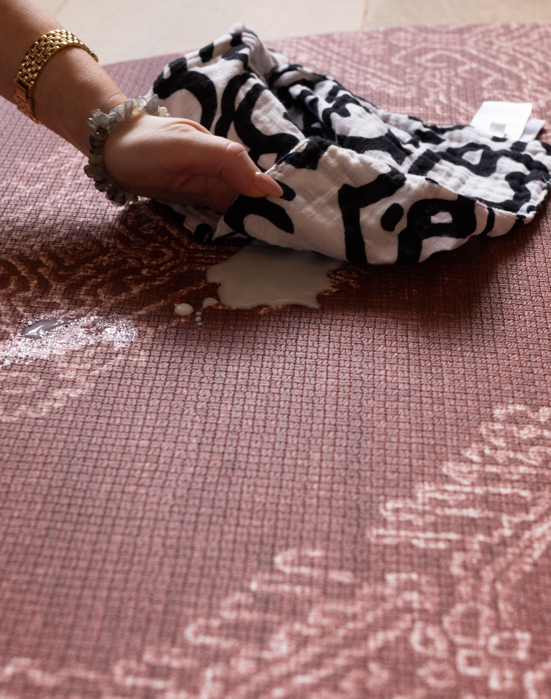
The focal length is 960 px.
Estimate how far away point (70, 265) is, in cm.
59.8
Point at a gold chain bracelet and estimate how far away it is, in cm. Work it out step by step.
Position in the image: (38, 64)
Opposite edges: (15, 103), (65, 30)
Size in the image = sqrt((65 - 15)**2 + (103 - 30)**2) = 88 px
Actual size ~ 5.7 cm
Depth = focal length * actual size / size in the image = 960 * 5.7 / 88 = 62.2 cm
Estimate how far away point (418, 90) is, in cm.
76.7
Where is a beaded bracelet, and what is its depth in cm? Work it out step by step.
Position in the image: (101, 136)
Opposite edges: (99, 191), (130, 100)
Size in the image = sqrt((130 - 99)**2 + (191 - 100)**2) = 96 px
Actual size ~ 6.1 cm
Depth = focal length * actual size / size in the image = 960 * 6.1 / 96 = 61.0 cm
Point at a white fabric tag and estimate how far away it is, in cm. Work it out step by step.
Position in the image: (503, 119)
Opposite edges: (471, 122), (529, 116)
Size in the image = sqrt((529 - 471)**2 + (122 - 116)**2) = 58 px
Actual size ~ 4.4 cm
Depth = focal length * actual size / size in the image = 960 * 4.4 / 58 = 72.8 cm
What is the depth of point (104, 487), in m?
0.490
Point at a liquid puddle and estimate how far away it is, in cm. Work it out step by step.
Position in the image: (272, 276)
Opposite edges: (208, 279), (342, 265)
Size in the image = sqrt((342 - 208)**2 + (279 - 265)**2) = 135 px
Actual size ~ 8.2 cm
Depth = focal length * actual size / size in the image = 960 * 8.2 / 135 = 58.3 cm
